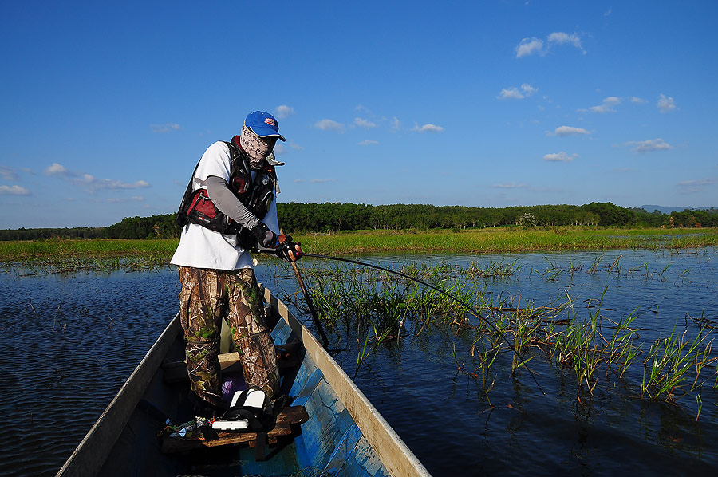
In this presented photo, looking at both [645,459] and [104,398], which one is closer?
[645,459]

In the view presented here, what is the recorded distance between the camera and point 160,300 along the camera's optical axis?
36.0ft

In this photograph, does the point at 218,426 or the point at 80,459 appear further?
the point at 218,426

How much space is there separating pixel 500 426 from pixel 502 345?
93.7 inches

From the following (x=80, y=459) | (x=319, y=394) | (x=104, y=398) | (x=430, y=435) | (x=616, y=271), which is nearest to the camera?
(x=80, y=459)

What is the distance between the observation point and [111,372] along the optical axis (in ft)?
19.2

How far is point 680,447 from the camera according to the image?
12.4ft

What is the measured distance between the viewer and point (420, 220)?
69.4 meters

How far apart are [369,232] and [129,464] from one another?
4076cm

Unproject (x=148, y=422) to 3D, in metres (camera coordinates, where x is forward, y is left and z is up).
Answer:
(3.02, 1.50, -1.31)

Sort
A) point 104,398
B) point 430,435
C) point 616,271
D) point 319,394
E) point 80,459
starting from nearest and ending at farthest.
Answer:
point 80,459 → point 319,394 → point 430,435 → point 104,398 → point 616,271

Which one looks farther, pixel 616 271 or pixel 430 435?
pixel 616 271

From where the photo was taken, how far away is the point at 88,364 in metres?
6.16

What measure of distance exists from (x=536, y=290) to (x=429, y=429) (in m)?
7.41

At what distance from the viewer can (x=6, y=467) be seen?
3.61 meters

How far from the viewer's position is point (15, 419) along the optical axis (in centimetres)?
448

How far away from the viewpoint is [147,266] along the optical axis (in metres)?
18.0

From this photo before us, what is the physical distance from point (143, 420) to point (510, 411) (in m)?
3.53

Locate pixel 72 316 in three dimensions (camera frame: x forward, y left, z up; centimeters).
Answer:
(924, 625, -170)

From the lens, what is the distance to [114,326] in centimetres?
831

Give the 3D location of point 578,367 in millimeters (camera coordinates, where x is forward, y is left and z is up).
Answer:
(5285, -2740, -1606)

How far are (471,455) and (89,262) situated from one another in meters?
21.1

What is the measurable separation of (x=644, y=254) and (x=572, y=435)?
750 inches
